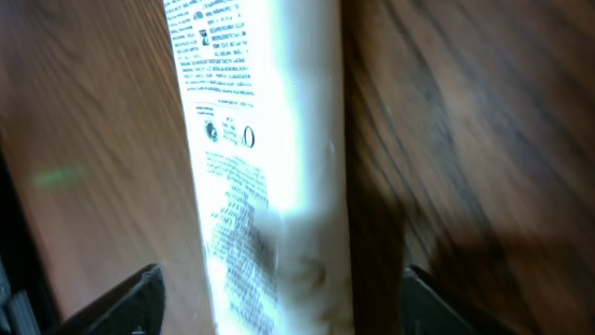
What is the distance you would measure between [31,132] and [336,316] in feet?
0.949

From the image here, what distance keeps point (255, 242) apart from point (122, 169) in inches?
5.00

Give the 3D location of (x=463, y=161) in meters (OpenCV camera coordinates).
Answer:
(0.042, -0.002, 0.090)

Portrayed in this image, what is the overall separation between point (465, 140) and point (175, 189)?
0.417 ft

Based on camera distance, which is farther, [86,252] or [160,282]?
[86,252]

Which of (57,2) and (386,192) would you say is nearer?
(386,192)

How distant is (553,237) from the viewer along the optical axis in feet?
0.270

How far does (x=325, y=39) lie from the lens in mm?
82

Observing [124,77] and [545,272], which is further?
[124,77]

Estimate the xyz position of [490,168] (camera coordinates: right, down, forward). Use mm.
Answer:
(47, 0, 87)

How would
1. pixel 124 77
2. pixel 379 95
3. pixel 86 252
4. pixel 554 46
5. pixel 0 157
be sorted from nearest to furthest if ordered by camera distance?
pixel 554 46 → pixel 379 95 → pixel 124 77 → pixel 86 252 → pixel 0 157

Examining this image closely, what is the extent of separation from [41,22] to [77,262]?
173 mm

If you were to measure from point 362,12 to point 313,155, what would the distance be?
0.044 meters

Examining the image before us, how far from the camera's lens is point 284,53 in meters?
0.080

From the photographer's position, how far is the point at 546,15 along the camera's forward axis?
7.5 centimetres

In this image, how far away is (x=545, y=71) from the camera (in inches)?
3.03

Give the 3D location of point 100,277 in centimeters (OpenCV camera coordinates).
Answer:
(-13.7, 7.6, 23.6)

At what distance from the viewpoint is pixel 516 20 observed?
0.256 ft

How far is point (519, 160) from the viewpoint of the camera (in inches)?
3.27

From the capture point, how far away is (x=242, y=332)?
0.366 feet

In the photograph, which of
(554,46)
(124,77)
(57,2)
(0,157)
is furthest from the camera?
(0,157)

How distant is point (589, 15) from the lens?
7.1cm

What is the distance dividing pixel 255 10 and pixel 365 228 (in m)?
0.070
